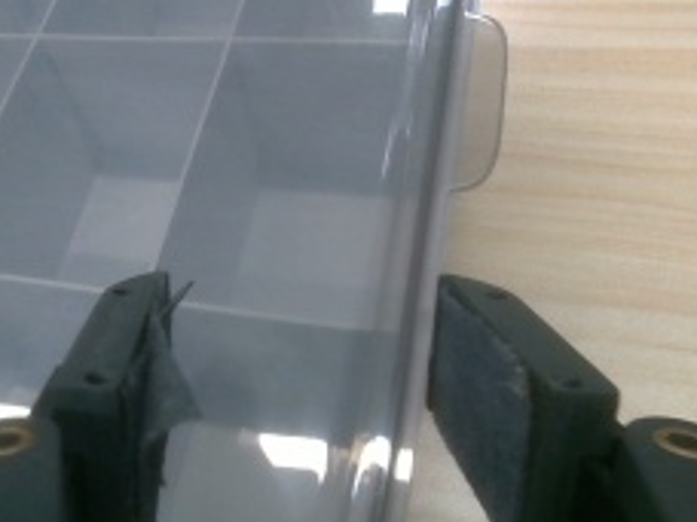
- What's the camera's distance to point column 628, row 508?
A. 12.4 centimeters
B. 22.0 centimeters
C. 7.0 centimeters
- C.
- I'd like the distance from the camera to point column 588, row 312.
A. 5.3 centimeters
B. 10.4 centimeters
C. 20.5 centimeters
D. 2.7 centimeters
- C.
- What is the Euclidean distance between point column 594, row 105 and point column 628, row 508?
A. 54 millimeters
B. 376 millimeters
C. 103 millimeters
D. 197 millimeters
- D.
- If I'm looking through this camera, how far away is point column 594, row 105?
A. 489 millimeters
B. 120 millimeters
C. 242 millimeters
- C.
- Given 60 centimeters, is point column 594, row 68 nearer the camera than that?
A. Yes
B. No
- A.
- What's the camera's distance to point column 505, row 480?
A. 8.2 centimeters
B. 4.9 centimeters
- A.
